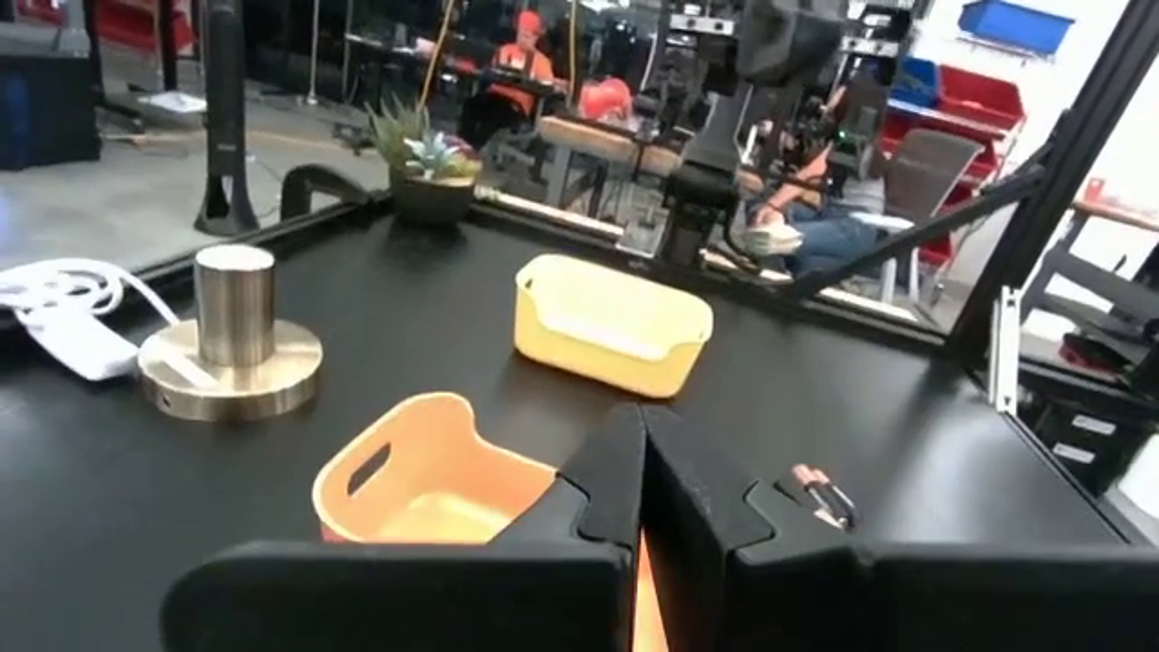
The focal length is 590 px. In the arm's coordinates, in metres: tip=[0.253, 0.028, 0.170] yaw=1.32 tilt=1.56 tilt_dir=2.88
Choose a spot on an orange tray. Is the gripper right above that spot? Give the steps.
Orange tray: at (426, 475)
Where the gripper would land: below the image
Gap right in the image ≈ -0.062 m
Gap up in the image ≈ 0.154 m
Image right, in the arm's axes = (cos(yaw), sin(yaw)) = (cos(1.32), sin(1.32)) = (0.248, 0.969)
Image up, in the arm's axes = (-sin(yaw), cos(yaw)) = (-0.969, 0.248)
Move = gap right × image right + gap up × image up = -0.062 × (0.248, 0.969) + 0.154 × (-0.969, 0.248) = (-0.165, -0.022) m
New position = tip + move = (0.253, 0.028) + (-0.165, -0.022) = (0.088, 0.006) m
Distance to move = √((-0.165)² + (-0.022)²) = 0.166 m
Lined up (within 0.02 m)? 0.166 ≥ 0.02, so no
